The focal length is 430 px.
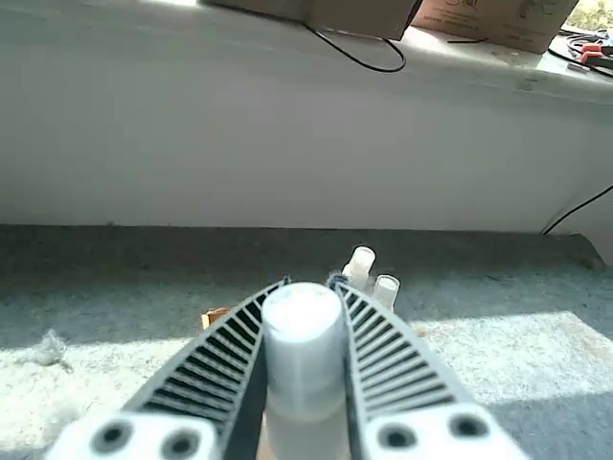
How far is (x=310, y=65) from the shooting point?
43.4 cm

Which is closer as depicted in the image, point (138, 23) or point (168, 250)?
point (138, 23)

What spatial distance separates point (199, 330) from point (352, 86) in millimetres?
296

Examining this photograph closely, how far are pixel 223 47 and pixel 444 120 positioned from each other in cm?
27.3

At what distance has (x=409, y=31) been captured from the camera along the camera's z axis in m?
0.440

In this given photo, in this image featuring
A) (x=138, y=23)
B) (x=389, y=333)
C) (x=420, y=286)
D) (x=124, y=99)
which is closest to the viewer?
(x=389, y=333)

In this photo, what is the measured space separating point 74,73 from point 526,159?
0.554 metres

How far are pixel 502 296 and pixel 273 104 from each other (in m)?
0.370

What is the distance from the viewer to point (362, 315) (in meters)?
0.114

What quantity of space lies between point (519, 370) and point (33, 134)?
555 millimetres

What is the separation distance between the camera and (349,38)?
0.380 meters

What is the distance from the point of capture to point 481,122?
534 millimetres

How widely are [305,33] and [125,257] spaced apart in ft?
0.971

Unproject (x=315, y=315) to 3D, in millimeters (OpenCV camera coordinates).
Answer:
(3, 23, 113)

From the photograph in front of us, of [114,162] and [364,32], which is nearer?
[364,32]

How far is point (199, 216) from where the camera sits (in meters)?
0.535

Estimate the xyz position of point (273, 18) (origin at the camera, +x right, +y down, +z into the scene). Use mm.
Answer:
(-27, -175, 361)

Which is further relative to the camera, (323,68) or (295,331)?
(323,68)

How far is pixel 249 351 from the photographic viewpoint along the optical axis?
4.24 inches

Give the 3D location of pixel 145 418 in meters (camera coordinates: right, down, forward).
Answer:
(-0.029, 0.034, 0.078)

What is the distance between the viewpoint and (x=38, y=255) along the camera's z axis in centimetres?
44.9

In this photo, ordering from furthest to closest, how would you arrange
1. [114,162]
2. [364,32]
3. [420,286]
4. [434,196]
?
[434,196] > [420,286] > [114,162] > [364,32]

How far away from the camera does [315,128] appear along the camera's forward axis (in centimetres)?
48.7
